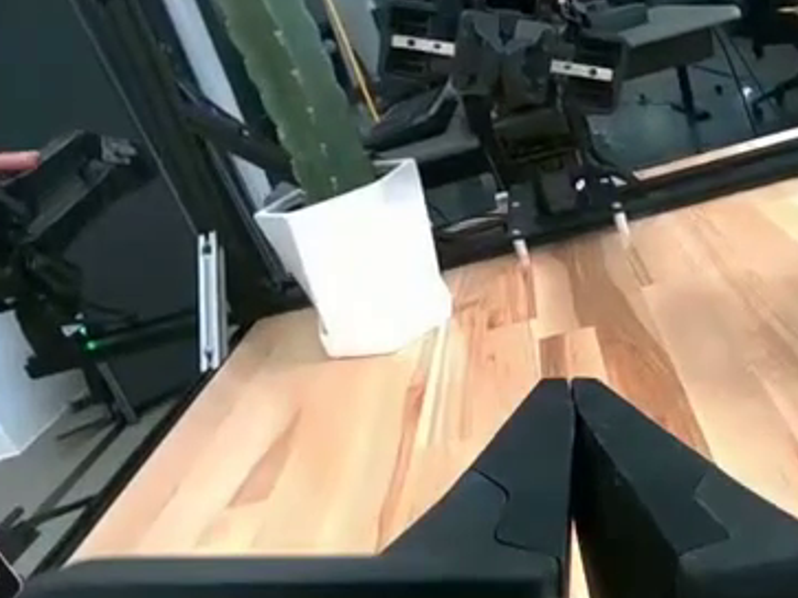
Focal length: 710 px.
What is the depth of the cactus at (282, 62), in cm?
57.2
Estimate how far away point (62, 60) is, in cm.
277.1
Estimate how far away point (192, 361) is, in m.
0.797
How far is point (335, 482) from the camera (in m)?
0.447
